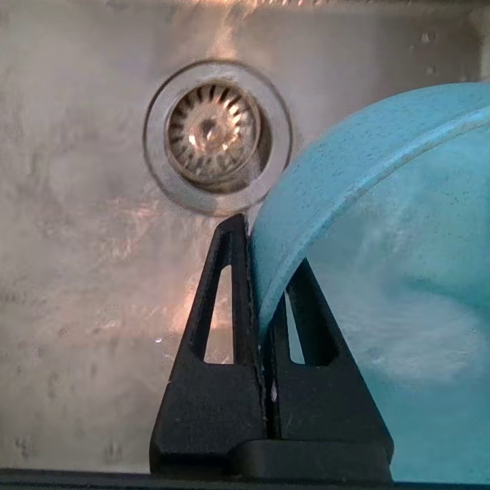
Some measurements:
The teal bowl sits 6.5 in from the camera.
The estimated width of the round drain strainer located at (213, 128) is 2.8 in.
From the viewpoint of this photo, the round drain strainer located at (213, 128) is 13.4 in away.
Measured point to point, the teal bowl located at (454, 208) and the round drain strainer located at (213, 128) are 8.3 in apart.
